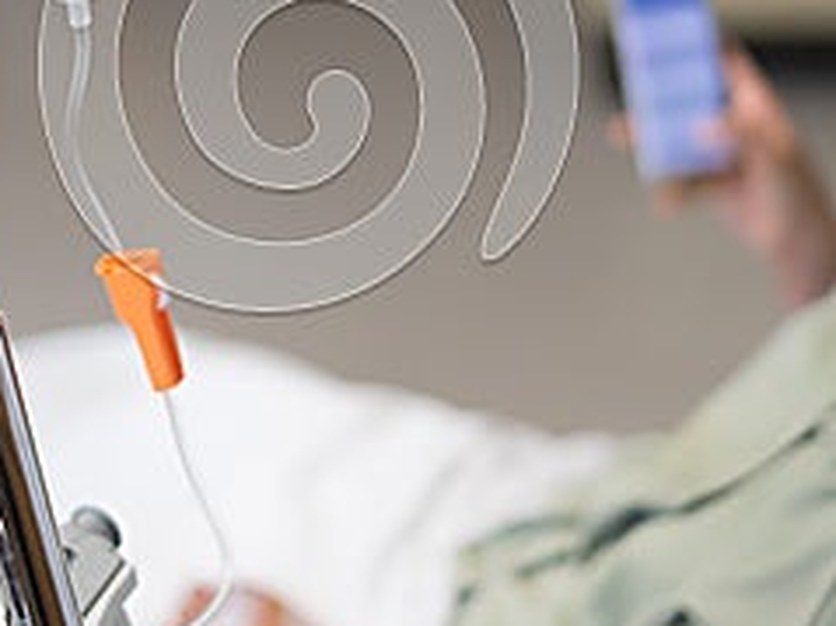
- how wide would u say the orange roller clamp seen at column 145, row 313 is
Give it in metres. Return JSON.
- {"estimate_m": 0.017}
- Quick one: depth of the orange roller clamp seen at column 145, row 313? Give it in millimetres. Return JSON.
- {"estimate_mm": 1355}
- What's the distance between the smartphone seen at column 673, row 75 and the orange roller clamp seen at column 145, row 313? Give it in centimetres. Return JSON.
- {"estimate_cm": 77.1}
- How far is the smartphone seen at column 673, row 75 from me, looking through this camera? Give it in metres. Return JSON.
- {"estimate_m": 2.072}
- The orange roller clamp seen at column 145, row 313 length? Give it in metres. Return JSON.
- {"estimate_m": 0.054}
